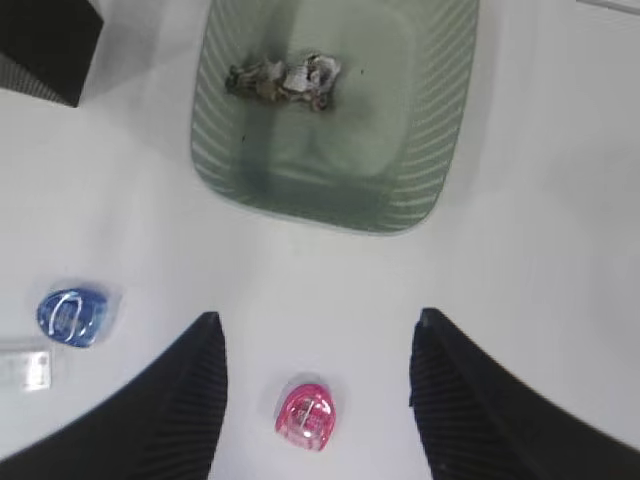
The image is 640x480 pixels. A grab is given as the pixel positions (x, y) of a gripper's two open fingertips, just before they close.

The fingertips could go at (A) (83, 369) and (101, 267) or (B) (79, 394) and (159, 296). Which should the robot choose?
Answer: A

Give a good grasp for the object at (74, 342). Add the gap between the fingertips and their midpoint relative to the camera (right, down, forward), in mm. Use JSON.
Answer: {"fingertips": [[70, 273], [85, 363]], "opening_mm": 63, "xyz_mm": [-168, 67, 341]}

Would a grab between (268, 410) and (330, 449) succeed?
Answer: Yes

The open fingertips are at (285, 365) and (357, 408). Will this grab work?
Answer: No

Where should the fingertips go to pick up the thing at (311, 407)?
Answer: [[258, 422], [347, 406]]

